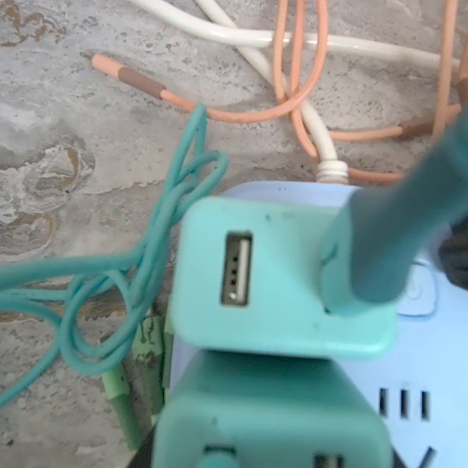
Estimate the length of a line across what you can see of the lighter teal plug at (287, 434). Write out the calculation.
Real span ≈ 3.8 cm
Endpoints: (155, 434), (387, 434)
Span in pixels = 387 − 155 = 232 px
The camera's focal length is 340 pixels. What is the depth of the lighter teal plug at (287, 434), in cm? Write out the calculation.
Distance = focal length × real span / span in pixels = 340 × 3.8 / 232 = 5.6 cm
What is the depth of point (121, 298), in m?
0.133
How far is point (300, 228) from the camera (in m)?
0.062
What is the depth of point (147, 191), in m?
0.139
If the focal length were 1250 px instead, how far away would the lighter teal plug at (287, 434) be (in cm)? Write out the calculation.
Distance = focal length × real span / span in pixels = 1250 × 3.8 / 232 = 20.5 cm
